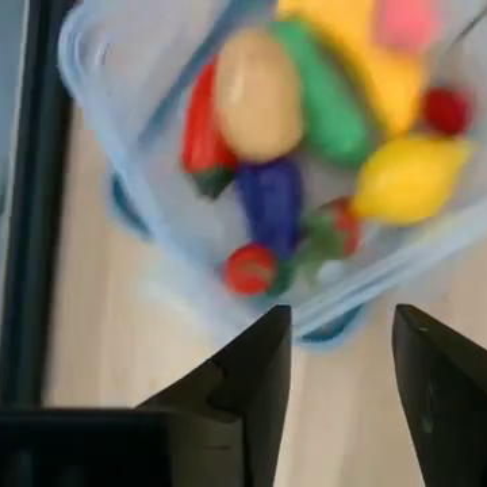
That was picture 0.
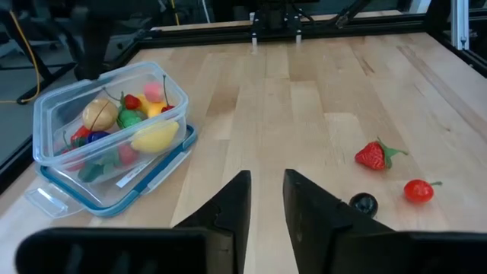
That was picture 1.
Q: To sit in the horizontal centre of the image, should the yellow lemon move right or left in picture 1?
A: right
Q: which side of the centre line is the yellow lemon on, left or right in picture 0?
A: right
